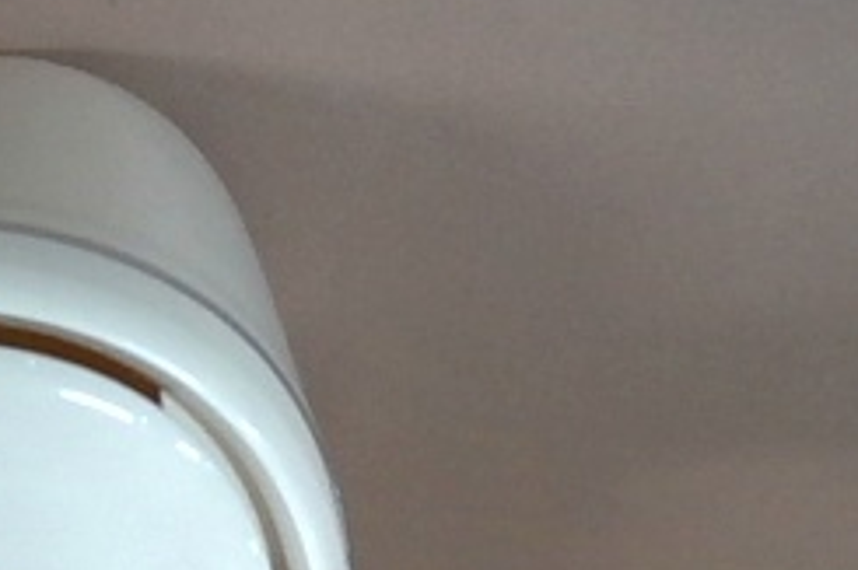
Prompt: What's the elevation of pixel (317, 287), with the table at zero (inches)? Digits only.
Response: 0.0

